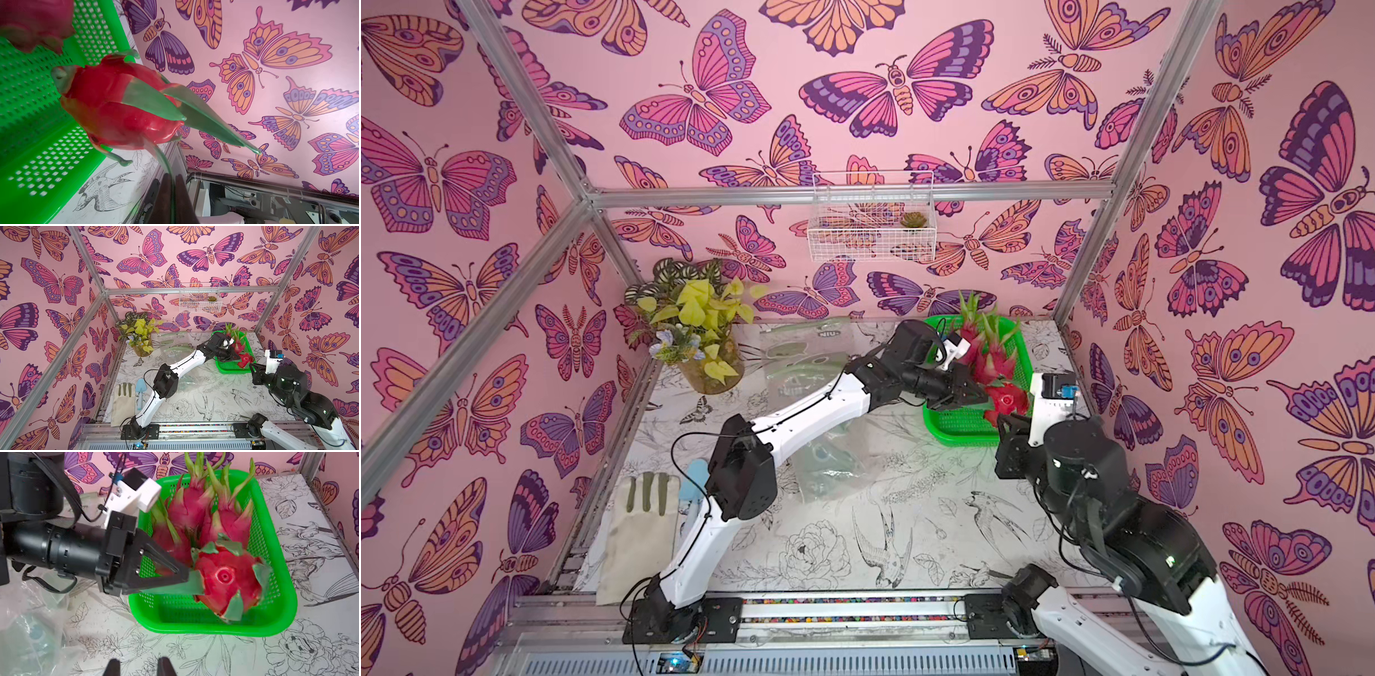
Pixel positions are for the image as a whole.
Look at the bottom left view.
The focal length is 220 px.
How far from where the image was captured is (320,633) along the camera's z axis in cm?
45.3

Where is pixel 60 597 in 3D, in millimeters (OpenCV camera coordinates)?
(-294, 79, 508)

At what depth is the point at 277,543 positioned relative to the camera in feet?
1.444

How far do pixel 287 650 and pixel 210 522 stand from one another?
25.2 cm

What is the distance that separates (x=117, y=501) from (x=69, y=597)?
346 millimetres

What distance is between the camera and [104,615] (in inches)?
19.05

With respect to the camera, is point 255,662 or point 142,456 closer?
point 255,662

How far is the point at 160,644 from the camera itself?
44.9 centimetres

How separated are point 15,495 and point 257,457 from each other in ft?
2.164

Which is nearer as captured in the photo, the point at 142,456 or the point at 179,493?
the point at 179,493

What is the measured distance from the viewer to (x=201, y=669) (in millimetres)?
426

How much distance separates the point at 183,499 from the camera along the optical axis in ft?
1.656

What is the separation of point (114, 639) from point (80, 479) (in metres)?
0.513

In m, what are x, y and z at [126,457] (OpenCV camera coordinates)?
(-0.165, -0.306, 0.639)

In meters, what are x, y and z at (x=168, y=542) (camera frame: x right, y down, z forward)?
(-0.025, -0.041, 0.448)

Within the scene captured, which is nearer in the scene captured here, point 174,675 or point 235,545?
point 174,675

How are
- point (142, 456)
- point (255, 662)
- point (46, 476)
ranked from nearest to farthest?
point (46, 476), point (255, 662), point (142, 456)

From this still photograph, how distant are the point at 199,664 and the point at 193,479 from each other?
1.200 ft

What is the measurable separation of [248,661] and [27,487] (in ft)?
1.386

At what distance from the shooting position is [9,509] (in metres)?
0.174

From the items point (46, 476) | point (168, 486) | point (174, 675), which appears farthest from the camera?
point (168, 486)

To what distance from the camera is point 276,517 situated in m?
0.594

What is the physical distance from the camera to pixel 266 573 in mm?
294
